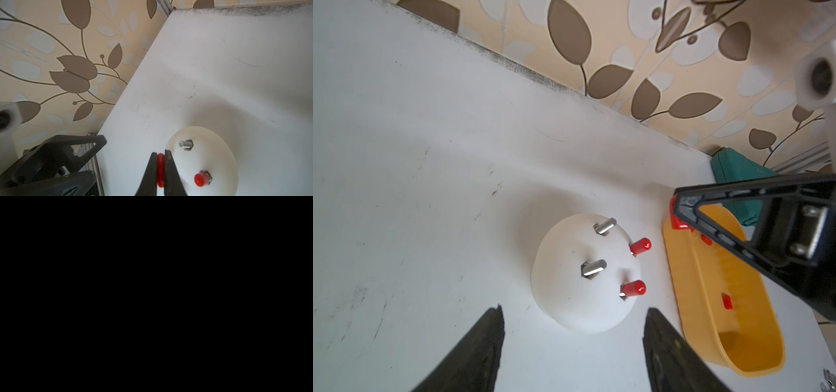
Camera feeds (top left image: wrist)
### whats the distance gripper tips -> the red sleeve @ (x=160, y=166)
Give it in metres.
About 0.021 metres.

